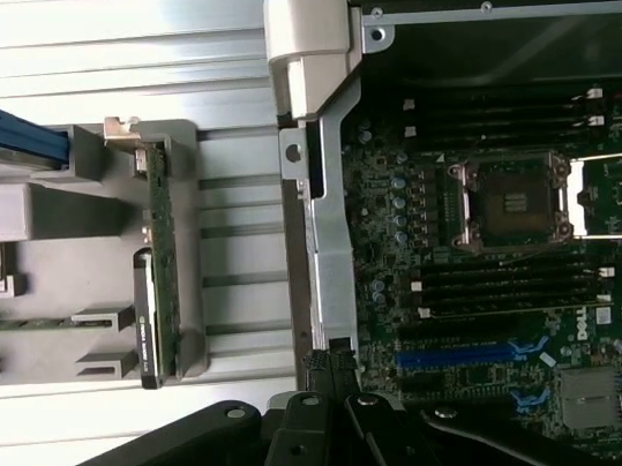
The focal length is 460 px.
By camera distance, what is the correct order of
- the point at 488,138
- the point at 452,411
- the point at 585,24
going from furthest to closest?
the point at 488,138 → the point at 585,24 → the point at 452,411

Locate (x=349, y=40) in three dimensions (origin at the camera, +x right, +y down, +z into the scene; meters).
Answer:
(0.017, -0.085, 0.200)

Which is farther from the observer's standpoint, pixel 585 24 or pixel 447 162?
pixel 447 162

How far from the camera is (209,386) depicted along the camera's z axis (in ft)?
1.219

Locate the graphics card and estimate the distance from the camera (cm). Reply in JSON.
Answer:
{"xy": [164, 261], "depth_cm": 30.5}

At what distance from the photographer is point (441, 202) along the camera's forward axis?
1.163 feet

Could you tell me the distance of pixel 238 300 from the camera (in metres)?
0.370

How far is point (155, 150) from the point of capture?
0.299 metres

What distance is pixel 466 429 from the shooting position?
0.096 metres

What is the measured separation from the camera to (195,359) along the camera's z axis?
0.361m

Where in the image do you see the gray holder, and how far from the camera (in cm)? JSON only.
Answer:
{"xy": [90, 175], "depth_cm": 34.1}

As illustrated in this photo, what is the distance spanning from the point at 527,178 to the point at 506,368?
151 mm

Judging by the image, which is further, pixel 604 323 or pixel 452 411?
pixel 604 323

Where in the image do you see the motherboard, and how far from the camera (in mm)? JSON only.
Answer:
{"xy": [491, 295], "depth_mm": 354}

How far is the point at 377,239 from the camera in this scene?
35.4 centimetres

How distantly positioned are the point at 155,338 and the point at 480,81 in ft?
0.980

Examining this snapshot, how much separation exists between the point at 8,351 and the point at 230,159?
0.236m

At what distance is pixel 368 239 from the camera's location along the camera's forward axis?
1.161ft

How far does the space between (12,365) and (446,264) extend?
1.167ft

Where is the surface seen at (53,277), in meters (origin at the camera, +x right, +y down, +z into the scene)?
(-0.207, 0.036, 0.360)
